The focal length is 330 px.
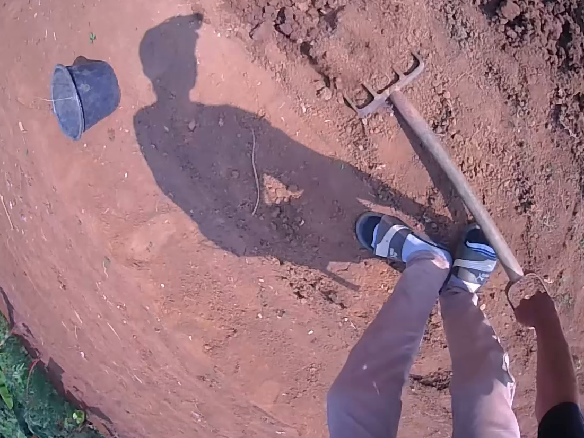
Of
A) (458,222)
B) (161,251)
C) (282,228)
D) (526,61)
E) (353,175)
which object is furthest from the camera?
(161,251)

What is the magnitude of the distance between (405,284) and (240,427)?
1.76 m

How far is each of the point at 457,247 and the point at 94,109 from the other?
130.1 cm

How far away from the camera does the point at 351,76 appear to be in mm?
667

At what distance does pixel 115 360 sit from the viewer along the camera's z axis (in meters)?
2.33

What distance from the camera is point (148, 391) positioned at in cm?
228.9

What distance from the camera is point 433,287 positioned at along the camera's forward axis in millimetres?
676

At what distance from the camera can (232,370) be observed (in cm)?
140.4

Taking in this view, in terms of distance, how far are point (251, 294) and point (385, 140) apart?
0.87 meters

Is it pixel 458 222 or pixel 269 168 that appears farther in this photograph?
pixel 269 168

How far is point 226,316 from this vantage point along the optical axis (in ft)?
4.51

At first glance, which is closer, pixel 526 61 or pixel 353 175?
pixel 526 61

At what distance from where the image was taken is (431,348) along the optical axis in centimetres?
96.4

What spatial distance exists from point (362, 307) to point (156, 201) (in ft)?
3.02

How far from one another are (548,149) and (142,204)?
4.785 feet

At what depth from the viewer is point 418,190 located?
738 mm

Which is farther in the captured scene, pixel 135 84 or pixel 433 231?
pixel 135 84

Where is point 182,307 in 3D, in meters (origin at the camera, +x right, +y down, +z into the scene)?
(-0.500, 0.396, 1.372)

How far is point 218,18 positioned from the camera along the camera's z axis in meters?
0.73

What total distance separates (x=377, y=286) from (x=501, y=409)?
0.59 meters

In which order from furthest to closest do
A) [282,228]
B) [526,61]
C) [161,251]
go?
[161,251] > [282,228] > [526,61]

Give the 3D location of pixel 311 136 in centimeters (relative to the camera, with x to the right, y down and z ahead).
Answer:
(4.8, -20.9, 80.3)

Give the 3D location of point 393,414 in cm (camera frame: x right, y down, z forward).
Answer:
(16.2, 33.7, 46.4)
